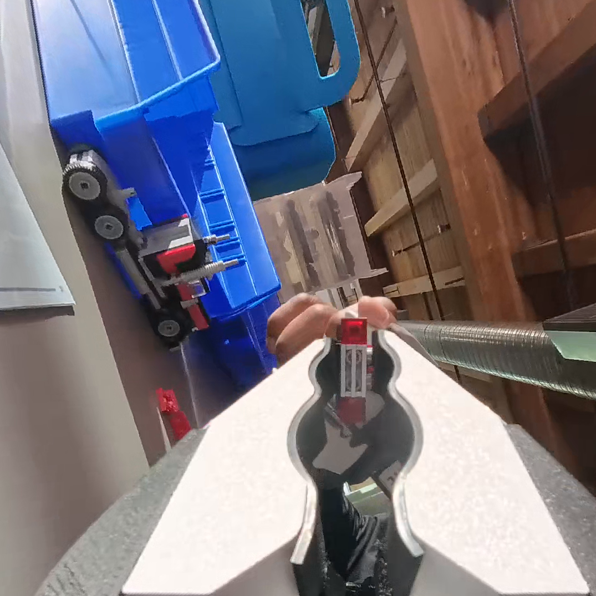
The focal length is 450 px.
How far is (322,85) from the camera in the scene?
2.363 ft

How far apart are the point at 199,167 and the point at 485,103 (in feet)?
13.945

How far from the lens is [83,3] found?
1.171ft

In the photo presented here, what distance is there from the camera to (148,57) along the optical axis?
1.019 ft

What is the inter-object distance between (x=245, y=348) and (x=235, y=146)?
0.324 metres

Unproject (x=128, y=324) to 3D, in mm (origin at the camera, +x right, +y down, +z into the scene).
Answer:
(-100, 21, 290)

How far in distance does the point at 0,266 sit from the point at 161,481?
4.87 inches

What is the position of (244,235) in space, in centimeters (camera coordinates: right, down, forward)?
(-5.1, -5.6, 50.0)

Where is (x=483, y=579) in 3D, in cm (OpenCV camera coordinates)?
(2.7, 4.1, 5.5)

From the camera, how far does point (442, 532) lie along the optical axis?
2.51 inches

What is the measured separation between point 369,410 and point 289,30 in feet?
2.065

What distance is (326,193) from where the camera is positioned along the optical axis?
2.018 metres

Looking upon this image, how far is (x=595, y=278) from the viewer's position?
330.2cm

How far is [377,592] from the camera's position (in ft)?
0.982

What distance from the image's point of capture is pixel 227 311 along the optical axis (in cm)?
44.2

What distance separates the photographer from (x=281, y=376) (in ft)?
0.363
